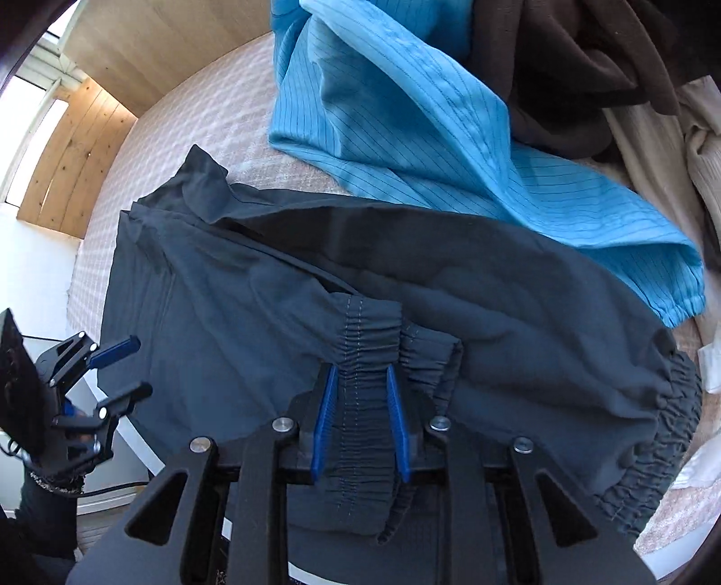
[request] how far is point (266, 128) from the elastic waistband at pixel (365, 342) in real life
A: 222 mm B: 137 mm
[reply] A: 222 mm
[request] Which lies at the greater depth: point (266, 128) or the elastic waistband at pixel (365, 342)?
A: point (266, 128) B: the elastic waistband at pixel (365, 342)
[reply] A: point (266, 128)
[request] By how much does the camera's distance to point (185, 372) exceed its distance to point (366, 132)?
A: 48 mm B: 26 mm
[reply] A: 48 mm
